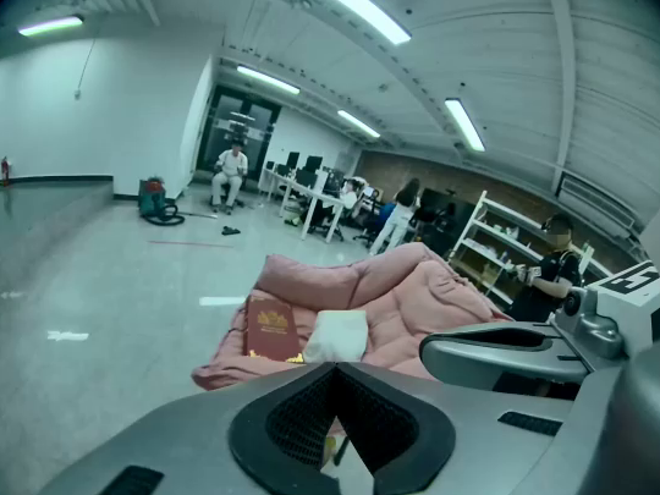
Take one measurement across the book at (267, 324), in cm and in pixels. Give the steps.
Real size ~ 16.8 cm
Edge pixels: (244, 324), (296, 326)
Apparent size = sqrt((296 - 244)**2 + (326 - 324)**2) = 52 px
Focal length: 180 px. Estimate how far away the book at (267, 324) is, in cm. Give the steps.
Depth = focal length * real size / apparent size = 180 * 16.8 / 52 = 58.2 cm
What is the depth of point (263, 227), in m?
2.616
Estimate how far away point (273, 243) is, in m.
2.270
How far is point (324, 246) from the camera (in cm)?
282.2
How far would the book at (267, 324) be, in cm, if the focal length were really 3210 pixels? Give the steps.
Depth = focal length * real size / apparent size = 3210 * 16.8 / 52 = 1037.1 cm
